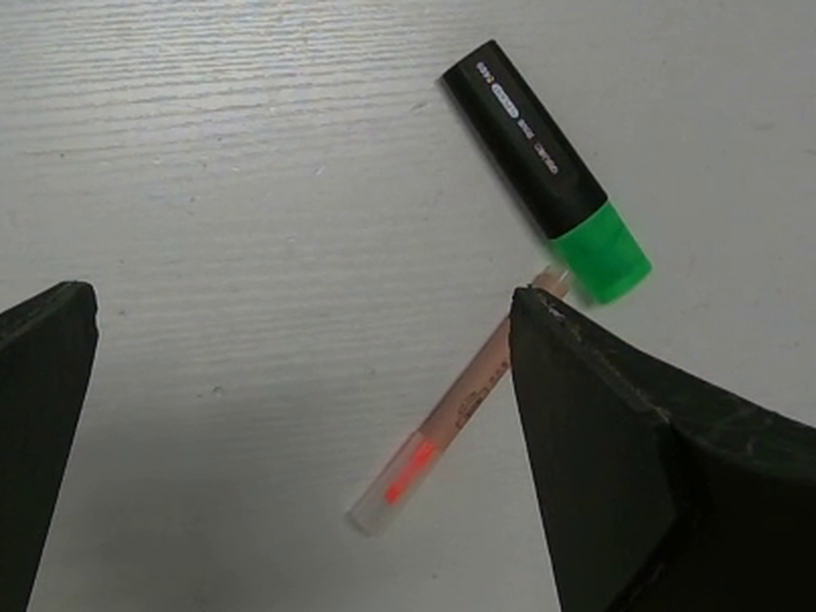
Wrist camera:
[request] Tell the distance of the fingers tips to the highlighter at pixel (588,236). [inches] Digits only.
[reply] 6.7
